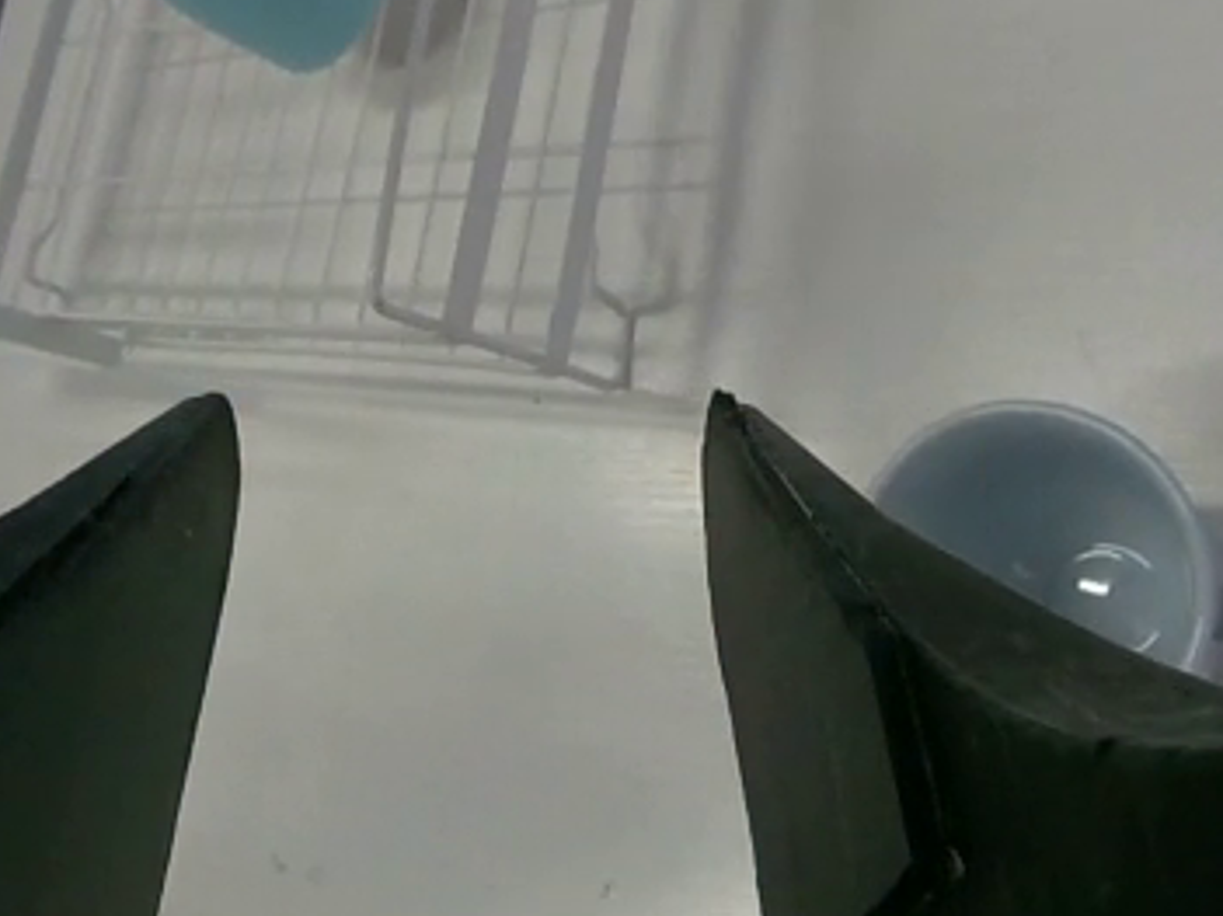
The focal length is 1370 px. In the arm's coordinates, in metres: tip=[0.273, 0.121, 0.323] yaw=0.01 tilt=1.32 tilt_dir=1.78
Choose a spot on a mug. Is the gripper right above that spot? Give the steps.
Mug: at (1029, 489)
Spot straight below the gripper: (1216, 653)
Error right in the image ≈ -0.025 m
Error up in the image ≈ 0.038 m
Image right, in the arm's axes = (cos(yaw), sin(yaw)) = (cos(0.01), sin(0.01)) = (1.000, 0.010)
Image up, in the arm's axes = (-sin(yaw), cos(yaw)) = (-0.010, 1.000)
Move = error right × image right + error up × image up = -0.025 × (1.000, 0.010) + 0.038 × (-0.010, 1.000) = (-0.025, 0.038) m
Target = tip + move = (0.273, 0.121) + (-0.025, 0.038) = (0.248, 0.159) m
Length of the move = √((-0.025)² + 0.038²) = 0.045 m
Lined up (within 0.02 m)? 0.045 ≥ 0.02, so no
